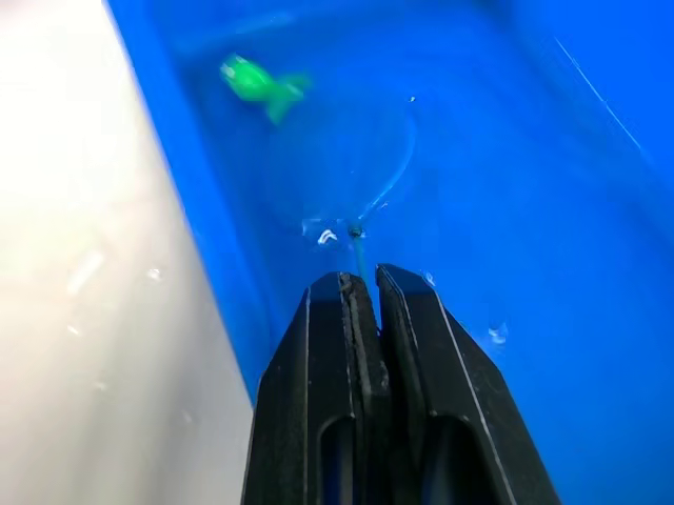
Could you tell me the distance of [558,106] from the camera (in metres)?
0.197

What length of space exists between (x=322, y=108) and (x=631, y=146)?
5.67 inches

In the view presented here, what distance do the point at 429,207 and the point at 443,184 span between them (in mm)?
15

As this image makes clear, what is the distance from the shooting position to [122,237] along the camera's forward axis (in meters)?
0.181

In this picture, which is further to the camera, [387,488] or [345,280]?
[345,280]

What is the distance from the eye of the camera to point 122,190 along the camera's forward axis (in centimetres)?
18.8

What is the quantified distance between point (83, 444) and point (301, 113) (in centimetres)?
15.4

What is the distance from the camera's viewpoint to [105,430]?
152 millimetres

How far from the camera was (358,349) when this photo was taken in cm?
6.6

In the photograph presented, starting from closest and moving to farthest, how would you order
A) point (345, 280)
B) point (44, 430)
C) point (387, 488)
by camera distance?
1. point (387, 488)
2. point (345, 280)
3. point (44, 430)

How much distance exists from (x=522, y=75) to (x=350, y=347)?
0.191 meters

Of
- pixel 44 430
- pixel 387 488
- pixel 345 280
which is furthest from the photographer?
pixel 44 430

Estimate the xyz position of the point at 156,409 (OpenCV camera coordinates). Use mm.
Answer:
(-69, 60, 154)

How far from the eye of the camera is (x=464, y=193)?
0.571ft

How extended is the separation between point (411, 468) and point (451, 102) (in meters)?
0.170

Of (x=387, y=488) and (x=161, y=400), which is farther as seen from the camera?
(x=161, y=400)

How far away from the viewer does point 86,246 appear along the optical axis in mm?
180

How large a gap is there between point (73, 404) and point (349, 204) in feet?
0.429

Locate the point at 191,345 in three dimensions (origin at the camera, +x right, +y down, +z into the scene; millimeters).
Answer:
(-58, 37, 161)

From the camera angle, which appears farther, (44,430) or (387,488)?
(44,430)

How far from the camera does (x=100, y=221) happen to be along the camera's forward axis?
18.4cm

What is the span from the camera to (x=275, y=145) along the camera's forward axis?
0.168 metres

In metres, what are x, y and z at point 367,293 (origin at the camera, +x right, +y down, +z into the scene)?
(0.006, 0.008, 0.080)
